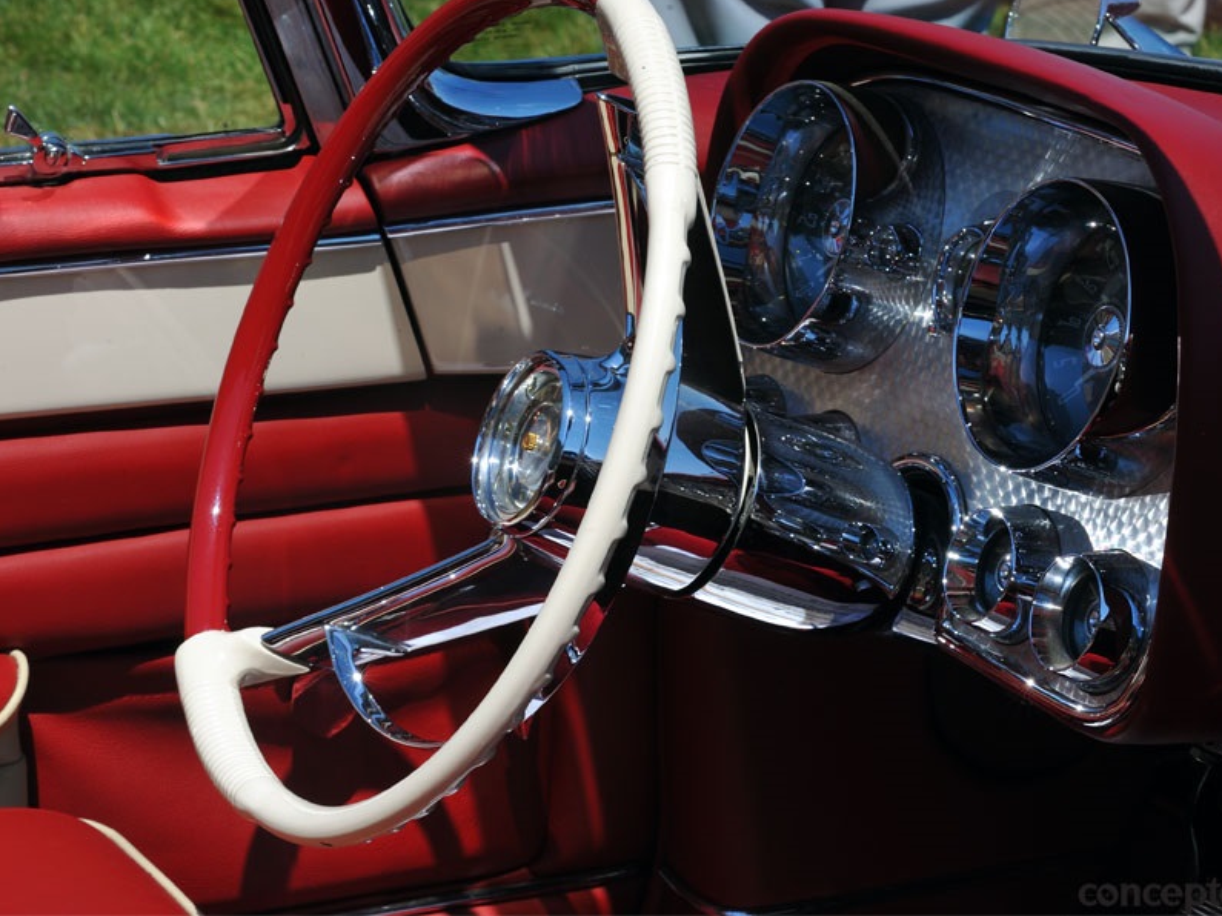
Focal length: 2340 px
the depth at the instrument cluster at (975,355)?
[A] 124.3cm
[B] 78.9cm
[A] 124.3cm
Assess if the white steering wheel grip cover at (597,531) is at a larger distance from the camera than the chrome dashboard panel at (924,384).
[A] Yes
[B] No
[B] No
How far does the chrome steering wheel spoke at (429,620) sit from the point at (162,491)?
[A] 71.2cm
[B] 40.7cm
[B] 40.7cm
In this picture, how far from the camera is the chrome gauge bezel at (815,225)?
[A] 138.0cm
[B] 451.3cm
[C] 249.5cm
[A] 138.0cm
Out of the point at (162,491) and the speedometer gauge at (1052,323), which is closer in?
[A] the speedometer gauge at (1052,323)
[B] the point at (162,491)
[A] the speedometer gauge at (1052,323)
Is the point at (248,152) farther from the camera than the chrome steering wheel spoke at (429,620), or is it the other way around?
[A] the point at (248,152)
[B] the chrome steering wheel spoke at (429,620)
[A] the point at (248,152)
